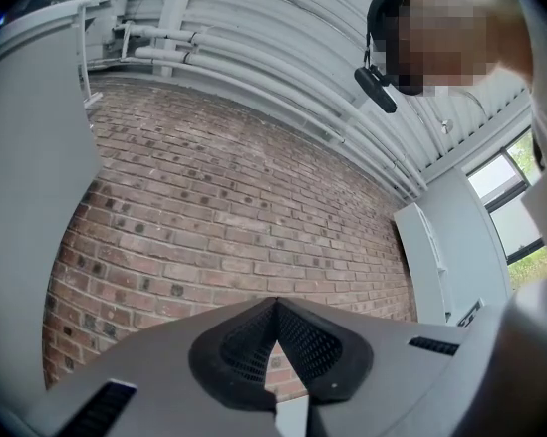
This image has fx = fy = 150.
Input: Identify the one closer to the camera: the point at (391, 160) or the point at (276, 215).
Output: point at (276, 215)
Input: How far is the point at (319, 282) from where the picture was taken, in millimeters? Number only.
Output: 653
Input: Give me the range from the camera to the point at (165, 295). Measure in millimeters. Number only.
Output: 385
